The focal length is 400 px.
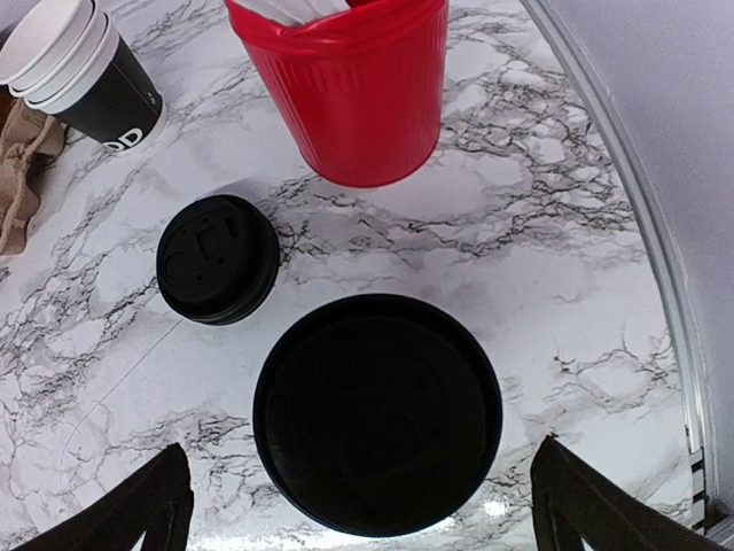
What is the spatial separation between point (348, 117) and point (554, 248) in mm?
159

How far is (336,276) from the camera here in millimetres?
255

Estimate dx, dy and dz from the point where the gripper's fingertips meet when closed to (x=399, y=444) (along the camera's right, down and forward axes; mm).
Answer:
(12, 3, 24)

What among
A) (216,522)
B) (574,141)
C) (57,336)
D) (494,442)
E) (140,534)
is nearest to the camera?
(140,534)

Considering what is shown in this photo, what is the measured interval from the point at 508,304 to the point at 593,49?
0.904 ft

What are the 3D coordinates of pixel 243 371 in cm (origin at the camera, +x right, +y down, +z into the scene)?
(-7.5, 6.5, 24.9)

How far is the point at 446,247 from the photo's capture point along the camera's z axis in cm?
25.0

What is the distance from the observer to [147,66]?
32.6 cm

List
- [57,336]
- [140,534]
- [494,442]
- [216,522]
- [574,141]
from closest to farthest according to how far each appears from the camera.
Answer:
[140,534]
[494,442]
[216,522]
[574,141]
[57,336]

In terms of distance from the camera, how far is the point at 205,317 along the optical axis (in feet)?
0.777

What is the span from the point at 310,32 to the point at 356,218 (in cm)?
14.7

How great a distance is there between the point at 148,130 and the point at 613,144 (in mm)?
380

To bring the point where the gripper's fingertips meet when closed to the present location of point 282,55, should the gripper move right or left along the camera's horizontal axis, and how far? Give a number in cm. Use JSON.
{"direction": "left", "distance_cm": 3.1}

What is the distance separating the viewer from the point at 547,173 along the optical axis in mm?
251

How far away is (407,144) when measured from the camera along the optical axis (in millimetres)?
224

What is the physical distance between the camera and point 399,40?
137mm

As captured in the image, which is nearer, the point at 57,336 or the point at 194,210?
the point at 194,210

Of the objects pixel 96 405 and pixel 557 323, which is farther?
pixel 96 405

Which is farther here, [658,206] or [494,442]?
[658,206]

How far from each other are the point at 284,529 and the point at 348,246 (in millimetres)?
196

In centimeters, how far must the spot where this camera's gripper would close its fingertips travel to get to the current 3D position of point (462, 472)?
4.1

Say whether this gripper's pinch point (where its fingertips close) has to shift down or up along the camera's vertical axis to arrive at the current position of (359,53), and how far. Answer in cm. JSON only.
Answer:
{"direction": "up", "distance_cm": 13.6}

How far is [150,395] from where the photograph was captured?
254mm

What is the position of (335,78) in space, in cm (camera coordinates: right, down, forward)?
(-0.9, -8.0, 15.0)

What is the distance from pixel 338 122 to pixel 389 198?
0.085 meters

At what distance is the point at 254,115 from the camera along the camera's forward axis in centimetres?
29.1

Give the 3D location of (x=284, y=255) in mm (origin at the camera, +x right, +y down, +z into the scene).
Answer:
(-48, -11, 262)
